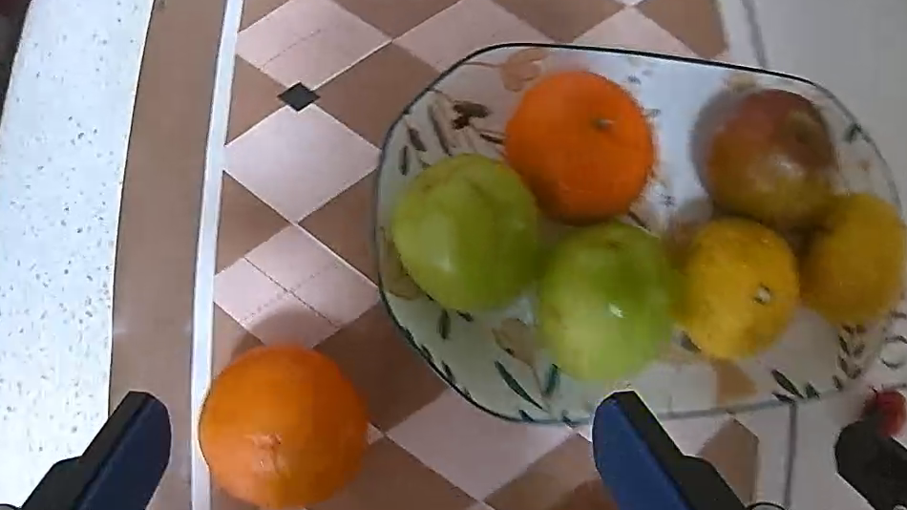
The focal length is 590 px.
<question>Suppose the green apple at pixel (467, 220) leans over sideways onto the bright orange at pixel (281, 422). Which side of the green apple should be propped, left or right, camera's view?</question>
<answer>left</answer>
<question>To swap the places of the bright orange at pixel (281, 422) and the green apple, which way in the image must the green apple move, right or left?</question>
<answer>left</answer>
